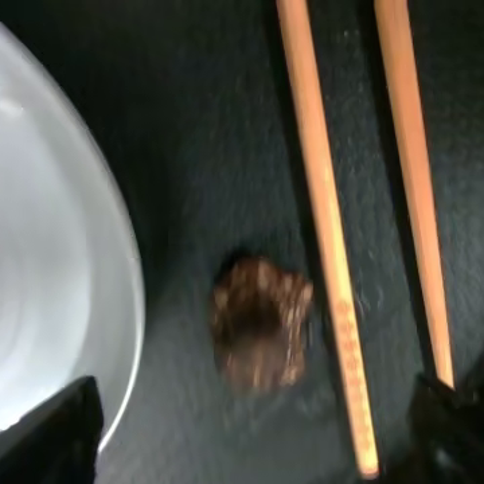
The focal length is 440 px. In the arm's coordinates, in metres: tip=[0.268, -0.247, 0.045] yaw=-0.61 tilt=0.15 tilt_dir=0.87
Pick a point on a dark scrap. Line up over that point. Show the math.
Dark scrap: pixel (261, 326)
Spot straight below the gripper: (254, 307)
Offset right in the picture ≈ 0.003 m
Offset up in the picture ≈ -0.005 m
Picture right, in the arm's axes = (cos(yaw), sin(yaw)) = (cos(-0.61), sin(-0.61)) = (0.820, -0.573)
Picture up, in the arm's axes = (-sin(yaw), cos(yaw)) = (0.573, 0.820)
Move = offset right × picture right + offset up × picture up = 0.003 × (0.820, -0.573) + (-0.005) × (0.573, 0.820) = (0.000, -0.006) m
Goal = tip + move = (0.268, -0.247) + (0.000, -0.006) = (0.268, -0.253) m
Length of the move = √(0.000² + (-0.006)²) = 0.006 m
Lined up before moving (within 0.02 m)? 0.006 < 0.02, so yes
